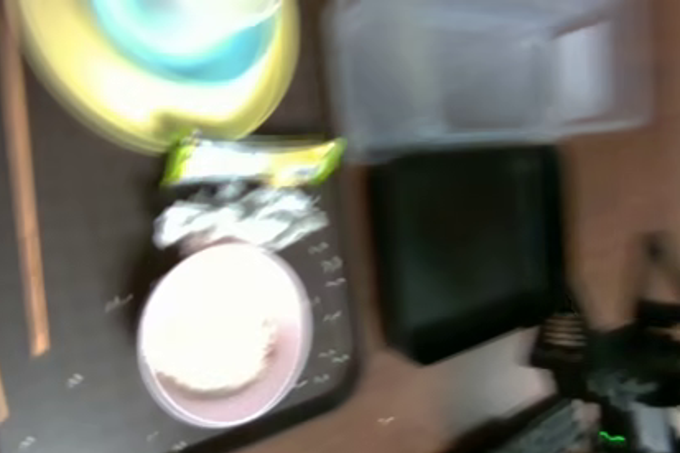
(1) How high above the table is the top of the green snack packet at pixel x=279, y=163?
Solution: 0.036 m.
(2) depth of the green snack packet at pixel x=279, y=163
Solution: 0.389 m.
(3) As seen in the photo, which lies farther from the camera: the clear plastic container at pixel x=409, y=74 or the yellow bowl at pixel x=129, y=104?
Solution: The clear plastic container.
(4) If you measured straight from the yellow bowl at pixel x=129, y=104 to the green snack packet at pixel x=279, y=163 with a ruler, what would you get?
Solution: 0.108 m.
